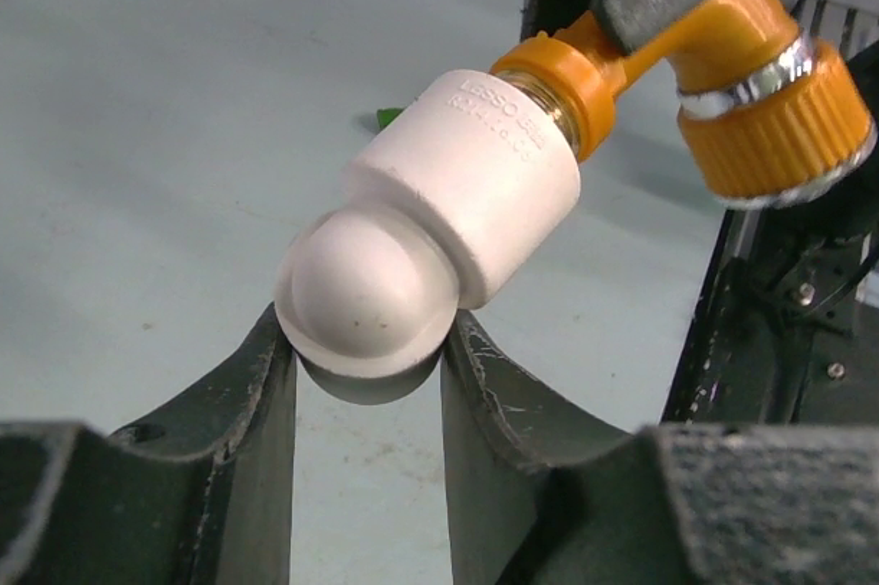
Question: How wide is the white elbow fitting, so I know how far to open the claw, in metres? Return JSON.
Answer: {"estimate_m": 0.034}

Question: How long is the white elbow fitting at its longest point, in metres? Return JSON.
Answer: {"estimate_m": 0.061}

